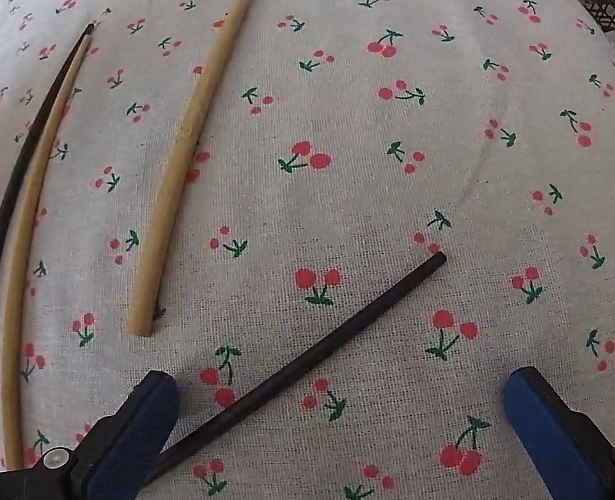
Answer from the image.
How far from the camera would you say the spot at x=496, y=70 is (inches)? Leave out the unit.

5.4

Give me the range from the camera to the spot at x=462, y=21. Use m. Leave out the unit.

0.147

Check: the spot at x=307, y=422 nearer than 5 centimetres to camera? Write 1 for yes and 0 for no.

0

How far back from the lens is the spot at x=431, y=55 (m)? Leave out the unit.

0.142

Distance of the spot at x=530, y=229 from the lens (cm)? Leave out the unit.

11.4

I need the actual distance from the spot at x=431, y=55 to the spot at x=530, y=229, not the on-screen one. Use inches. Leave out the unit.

3.2

